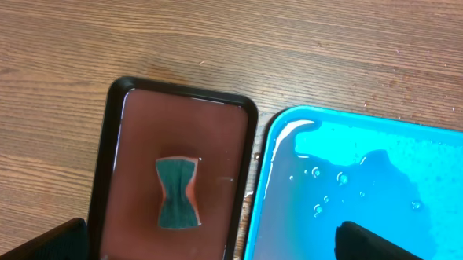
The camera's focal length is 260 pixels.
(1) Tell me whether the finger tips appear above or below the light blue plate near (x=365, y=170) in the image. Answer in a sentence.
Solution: The finger tips appear below the light blue plate near (x=365, y=170) in the image.
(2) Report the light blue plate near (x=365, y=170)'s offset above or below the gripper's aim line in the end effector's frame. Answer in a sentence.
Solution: In the tool frame, the vertical correction needed to align with the light blue plate near (x=365, y=170) is 0.114 m down.
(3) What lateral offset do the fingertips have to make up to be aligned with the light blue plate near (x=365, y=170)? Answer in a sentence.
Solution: Compared with the fingertips, the light blue plate near (x=365, y=170) sits off to the side by 0.209 m to the right.
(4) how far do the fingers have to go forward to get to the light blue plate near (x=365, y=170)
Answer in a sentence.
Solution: Along the tool axis, the light blue plate near (x=365, y=170) sits beyond the tool tip by 0.224 m.
